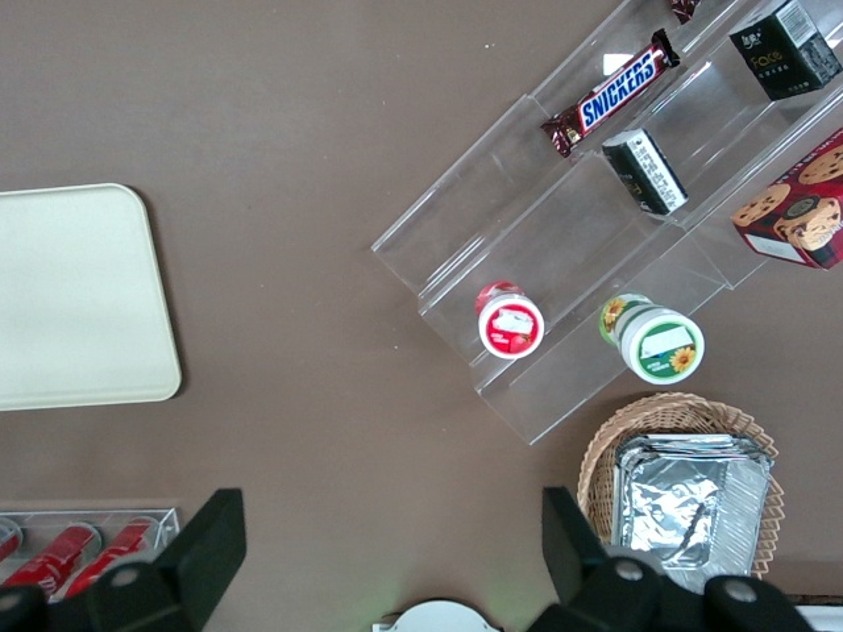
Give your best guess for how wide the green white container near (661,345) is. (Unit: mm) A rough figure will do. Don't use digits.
Fifty millimetres
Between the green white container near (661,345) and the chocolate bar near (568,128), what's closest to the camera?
The green white container
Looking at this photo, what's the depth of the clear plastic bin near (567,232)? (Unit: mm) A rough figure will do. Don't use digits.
Five hundred seventy-seven millimetres
